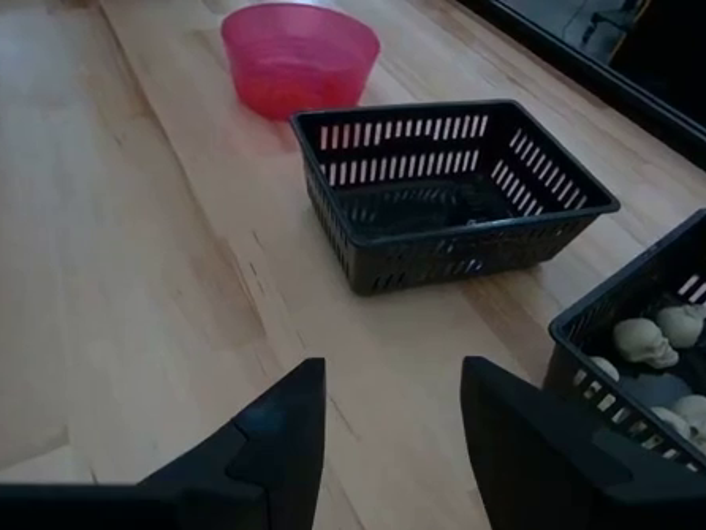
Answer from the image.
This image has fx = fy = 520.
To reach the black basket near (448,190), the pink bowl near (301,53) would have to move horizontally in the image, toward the right.
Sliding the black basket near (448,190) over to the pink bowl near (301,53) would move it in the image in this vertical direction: up.
